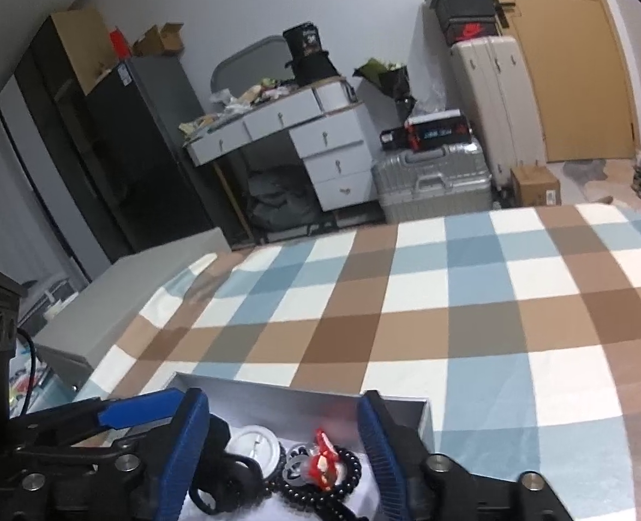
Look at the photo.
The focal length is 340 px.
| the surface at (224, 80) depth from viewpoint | 1.9 m |
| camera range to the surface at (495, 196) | 1.4 m |
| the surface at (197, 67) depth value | 1.9 m |
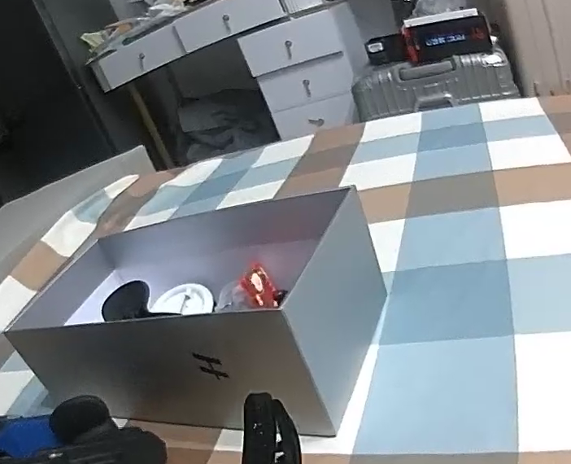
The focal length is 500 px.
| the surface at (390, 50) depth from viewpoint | 1.5 m |
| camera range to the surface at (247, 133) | 2.0 m |
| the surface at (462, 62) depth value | 1.3 m |
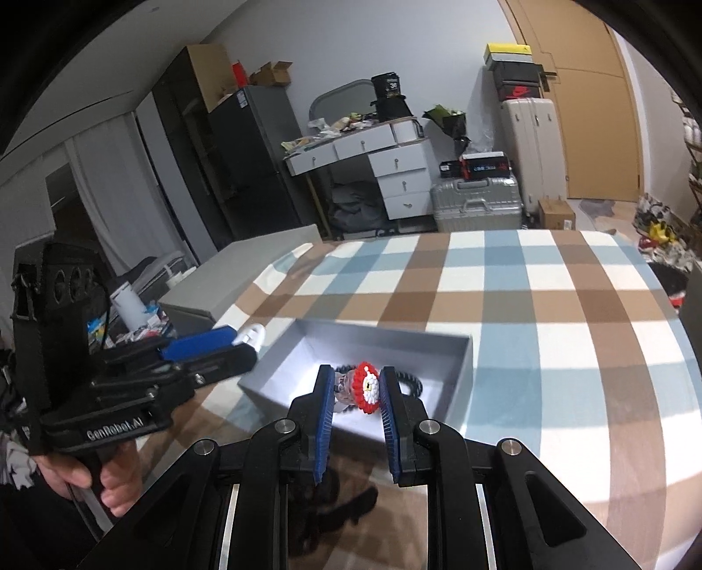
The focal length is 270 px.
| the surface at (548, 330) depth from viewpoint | 0.2 m |
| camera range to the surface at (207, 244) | 2.7 m |
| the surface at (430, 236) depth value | 0.5 m |
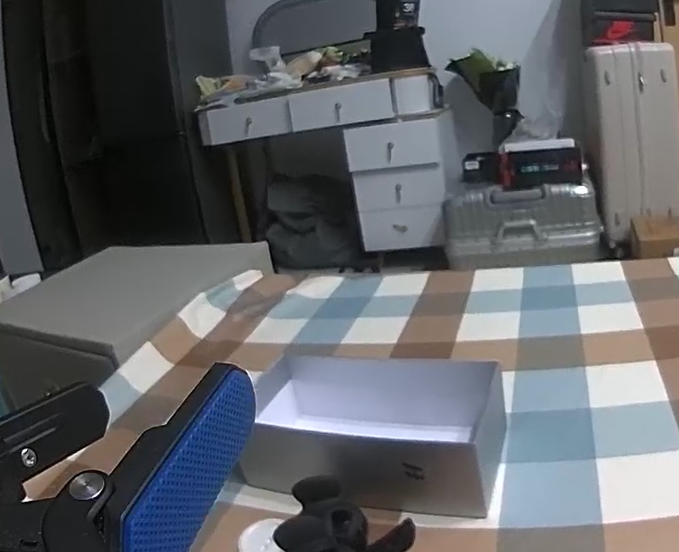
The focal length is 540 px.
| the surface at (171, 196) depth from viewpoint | 2.2 m |
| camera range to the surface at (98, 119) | 2.2 m |
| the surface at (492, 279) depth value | 0.7 m |
